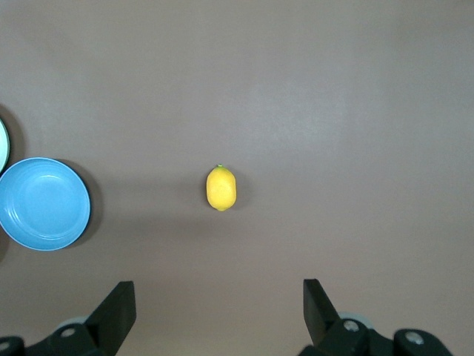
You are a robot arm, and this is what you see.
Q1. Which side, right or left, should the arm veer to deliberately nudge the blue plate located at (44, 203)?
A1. left

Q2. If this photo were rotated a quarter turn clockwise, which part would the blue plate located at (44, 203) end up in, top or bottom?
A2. top

